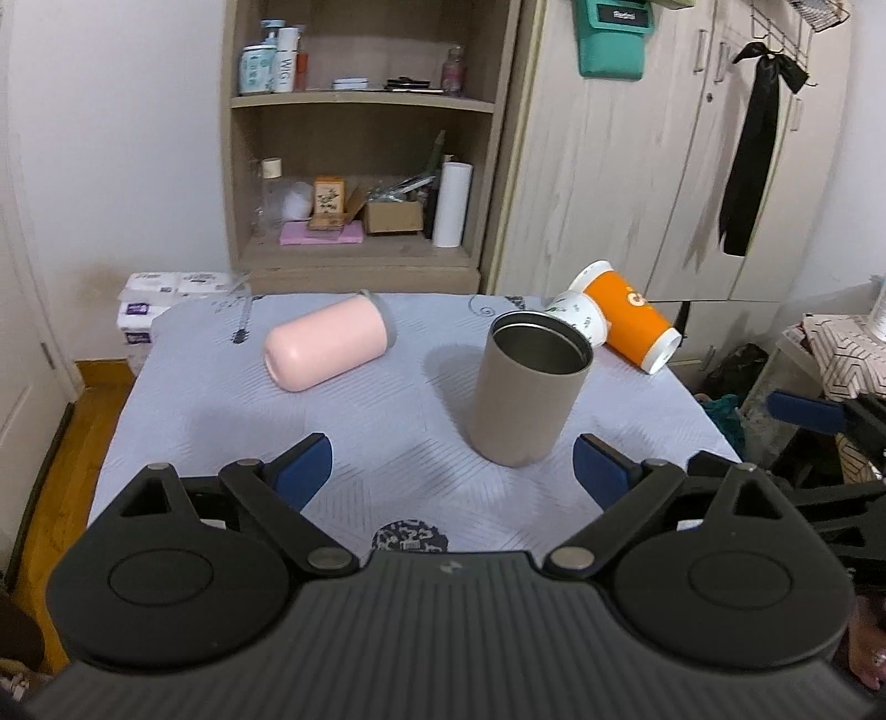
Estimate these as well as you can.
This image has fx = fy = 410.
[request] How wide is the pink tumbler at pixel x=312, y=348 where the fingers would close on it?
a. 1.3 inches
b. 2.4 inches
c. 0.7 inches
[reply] b
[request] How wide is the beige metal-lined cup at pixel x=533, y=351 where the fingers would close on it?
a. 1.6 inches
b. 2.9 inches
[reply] b
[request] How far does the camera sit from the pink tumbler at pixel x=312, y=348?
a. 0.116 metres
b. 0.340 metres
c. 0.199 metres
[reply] b
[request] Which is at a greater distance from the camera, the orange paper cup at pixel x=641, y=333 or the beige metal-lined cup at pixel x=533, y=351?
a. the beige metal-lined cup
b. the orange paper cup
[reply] b
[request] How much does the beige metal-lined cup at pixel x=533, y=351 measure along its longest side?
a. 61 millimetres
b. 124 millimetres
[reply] b
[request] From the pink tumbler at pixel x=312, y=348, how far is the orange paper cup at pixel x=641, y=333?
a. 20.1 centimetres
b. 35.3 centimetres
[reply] b
